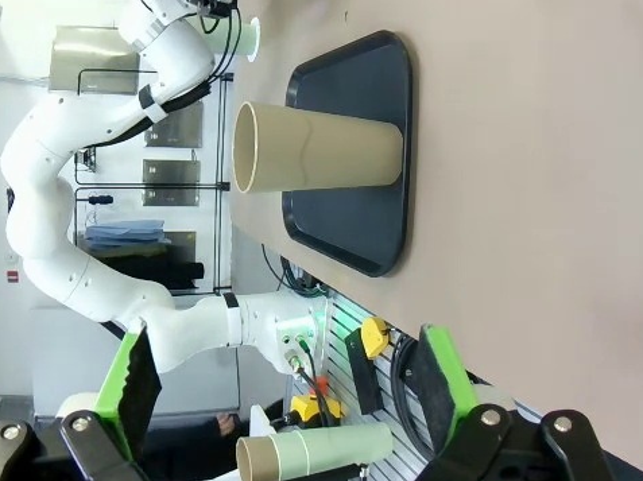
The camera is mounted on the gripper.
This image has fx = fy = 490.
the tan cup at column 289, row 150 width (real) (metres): 0.069
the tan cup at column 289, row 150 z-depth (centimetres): 42.7
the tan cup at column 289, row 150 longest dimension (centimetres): 16.9
